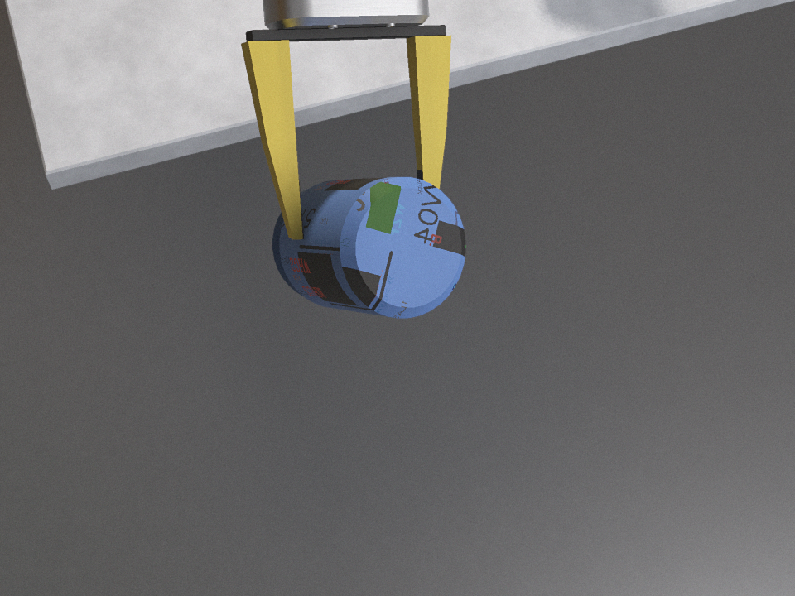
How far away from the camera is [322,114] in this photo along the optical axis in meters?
1.227

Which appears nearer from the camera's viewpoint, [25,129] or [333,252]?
[333,252]

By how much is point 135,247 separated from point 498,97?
0.633 meters

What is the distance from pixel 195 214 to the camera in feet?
7.124

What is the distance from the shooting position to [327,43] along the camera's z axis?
48.69 inches

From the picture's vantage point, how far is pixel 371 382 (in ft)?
6.765

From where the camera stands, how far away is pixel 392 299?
2.364 feet

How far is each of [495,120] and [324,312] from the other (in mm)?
433

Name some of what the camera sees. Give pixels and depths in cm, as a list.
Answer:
- jar (373, 247): 71.4 cm

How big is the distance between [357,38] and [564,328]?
1384 mm

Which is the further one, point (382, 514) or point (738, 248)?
point (738, 248)

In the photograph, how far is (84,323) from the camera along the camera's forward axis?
82.45 inches

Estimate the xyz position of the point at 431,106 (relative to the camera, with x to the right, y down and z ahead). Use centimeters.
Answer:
(1.9, -10.7, 78.1)

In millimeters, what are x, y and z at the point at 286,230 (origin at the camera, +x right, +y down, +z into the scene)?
(-62, -38, 778)

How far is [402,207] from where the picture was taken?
0.720 m

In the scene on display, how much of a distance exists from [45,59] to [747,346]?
1.238 meters

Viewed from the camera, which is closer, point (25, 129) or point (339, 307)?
point (339, 307)

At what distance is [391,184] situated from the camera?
0.720 meters
